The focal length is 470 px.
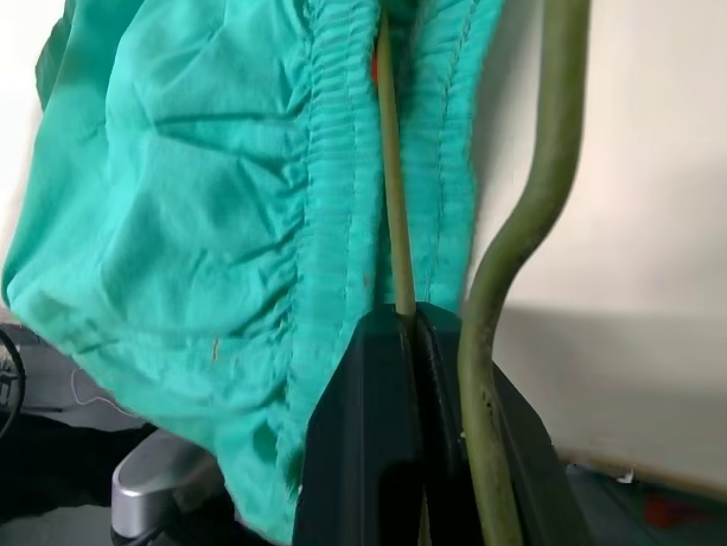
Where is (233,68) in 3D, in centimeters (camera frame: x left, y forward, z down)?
(3.3, 11.8, -5.2)

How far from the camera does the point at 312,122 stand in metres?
0.109

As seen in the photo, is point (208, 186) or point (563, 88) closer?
point (563, 88)

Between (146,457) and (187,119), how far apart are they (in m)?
0.355

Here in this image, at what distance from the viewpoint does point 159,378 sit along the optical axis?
0.131m

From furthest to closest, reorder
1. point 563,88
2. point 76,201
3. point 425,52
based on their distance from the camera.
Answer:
point 76,201 > point 425,52 > point 563,88

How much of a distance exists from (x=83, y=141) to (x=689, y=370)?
22.5 cm

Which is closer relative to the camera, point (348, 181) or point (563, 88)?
point (563, 88)

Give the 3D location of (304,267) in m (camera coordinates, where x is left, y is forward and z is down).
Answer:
(0.013, 0.107, -0.001)

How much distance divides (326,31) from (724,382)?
0.372ft

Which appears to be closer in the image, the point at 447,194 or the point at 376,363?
the point at 376,363

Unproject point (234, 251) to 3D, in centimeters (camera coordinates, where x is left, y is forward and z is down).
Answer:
(3.3, 12.0, -0.6)

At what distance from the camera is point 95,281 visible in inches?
5.39

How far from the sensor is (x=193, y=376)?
121 mm

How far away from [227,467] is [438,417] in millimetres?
88

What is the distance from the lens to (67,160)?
0.656ft

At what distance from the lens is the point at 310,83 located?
0.109 metres

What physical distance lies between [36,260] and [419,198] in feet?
0.573

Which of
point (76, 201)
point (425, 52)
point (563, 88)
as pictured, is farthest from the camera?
point (76, 201)

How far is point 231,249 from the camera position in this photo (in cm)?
12.0

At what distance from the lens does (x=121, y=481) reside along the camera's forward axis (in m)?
0.365

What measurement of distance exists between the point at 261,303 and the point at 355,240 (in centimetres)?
2.8

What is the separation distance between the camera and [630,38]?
0.099 meters
